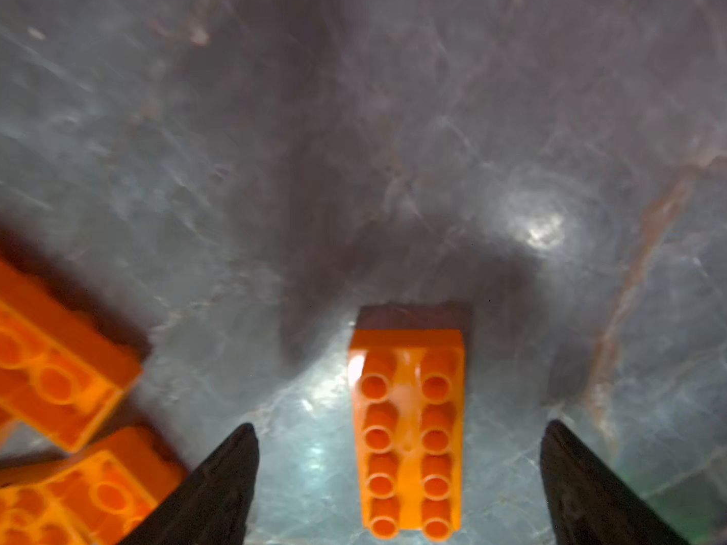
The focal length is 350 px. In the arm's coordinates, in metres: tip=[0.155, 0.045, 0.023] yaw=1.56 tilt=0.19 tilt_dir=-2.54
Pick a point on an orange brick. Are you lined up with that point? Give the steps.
Orange brick: pixel (403, 365)
Going straight down, the gripper lands at: (392, 440)
Gap right in the image ≈ 0.002 m
Gap up in the image ≈ 0.021 m
Image right, in the arm's axes = (cos(yaw), sin(yaw)) = (cos(1.56), sin(1.56)) = (0.011, 1.000)
Image up, in the arm's axes = (-sin(yaw), cos(yaw)) = (-1.000, 0.011)
Move = gap right · image right + gap up · image up = 0.002 · (0.011, 1.000) + 0.021 · (-1.000, 0.011) = (-0.021, 0.002) m
New position = tip + move = (0.155, 0.045) + (-0.021, 0.002) = (0.134, 0.047) m
Length of the move = √((-0.021)² + 0.002²) = 0.021 m
Lined up (within 0.02 m)? 0.021 ≥ 0.02, so no
